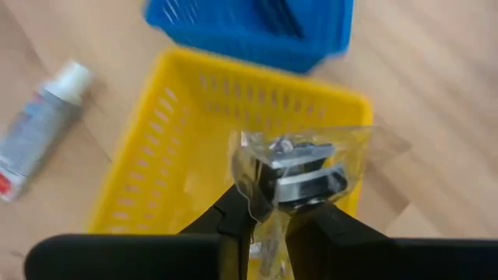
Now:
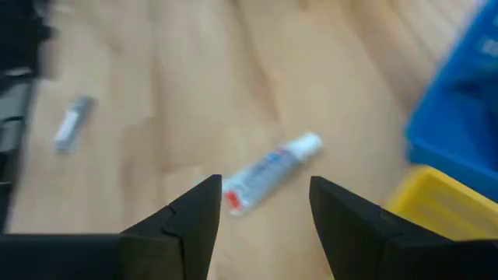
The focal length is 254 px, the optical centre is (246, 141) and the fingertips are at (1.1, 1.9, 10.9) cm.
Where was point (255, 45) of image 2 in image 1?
out of view
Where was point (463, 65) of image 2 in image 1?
out of view
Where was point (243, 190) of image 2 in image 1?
[5, 166]
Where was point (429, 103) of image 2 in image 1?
out of view
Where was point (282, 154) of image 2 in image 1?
[43, 101]
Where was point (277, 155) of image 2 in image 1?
[36, 104]
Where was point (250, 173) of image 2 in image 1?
[6, 139]
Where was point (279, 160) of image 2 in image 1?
[42, 110]
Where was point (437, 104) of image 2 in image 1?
out of view
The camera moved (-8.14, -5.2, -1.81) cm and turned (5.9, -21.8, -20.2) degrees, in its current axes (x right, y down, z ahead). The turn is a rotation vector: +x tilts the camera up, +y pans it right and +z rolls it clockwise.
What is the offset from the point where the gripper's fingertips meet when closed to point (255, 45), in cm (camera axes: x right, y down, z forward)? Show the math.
Match in image 1: out of view, so can't triangulate
Estimated depth ≈ 30.9 cm
Right of the camera = (x - centre x) × depth / focal length = (255 - 246) × 30.9 / 254 = 1.1 cm
Down from the camera = (y - centre y) × depth / focal length = (45 - 141) × 30.9 / 254 = -11.7 cm
From the fingertips = (right, down, depth) - fingertips = (1.1, -11.7, 30.9) - (1.1, 1.9, 10.9) = (0.0, -13.6, 20.0) cm
Between the fingers? no
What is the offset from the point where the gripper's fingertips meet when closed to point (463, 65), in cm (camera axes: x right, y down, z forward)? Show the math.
Match in image 1: out of view, so can't triangulate
Estimated depth ≈ 21.7 cm
Right of the camera ≈ 18.8 cm
Down from the camera ≈ -6.6 cm
From the fingertips = (right, down, depth) - fingertips = (18.8, -6.6, 21.7) - (1.1, 1.9, 10.9) = (17.7, -8.5, 10.8) cm
Between the fingers? no
